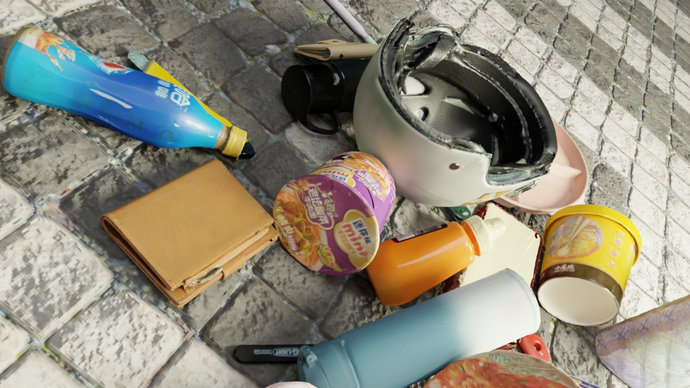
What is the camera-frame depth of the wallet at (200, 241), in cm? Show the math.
Edges: (136, 265), (248, 191)
Real size across the view ≈ 12.3 cm
Size in pixels = √((248 − 136)² + (265 − 191)²) = 134 px
Focal length ≈ 560 px
Depth = focal length × real size / size in pixels = 560 × 12.3 / 134 = 51.4 cm
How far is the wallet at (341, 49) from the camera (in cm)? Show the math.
Edges: (294, 50), (379, 45)
Real size across the view ≈ 11.6 cm
Size in pixels = √((379 − 294)² + (50 − 45)²) = 85 px
Depth = focal length × real size / size in pixels = 560 × 11.6 / 85 = 76.4 cm
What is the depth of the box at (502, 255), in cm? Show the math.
Edges: (441, 284), (534, 283)
Real size across the view ≈ 10.3 cm
Size in pixels = √((534 − 441)² + (284 − 283)²) = 93 px
Depth = focal length × real size / size in pixels = 560 × 10.3 / 93 = 62.0 cm
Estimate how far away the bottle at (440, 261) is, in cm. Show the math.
Edges: (371, 284), (500, 219)
Real size across the view ≈ 14.9 cm
Size in pixels = √((500 − 371)² + (284 − 219)²) = 144 px
Depth = focal length × real size / size in pixels = 560 × 14.9 / 144 = 57.9 cm
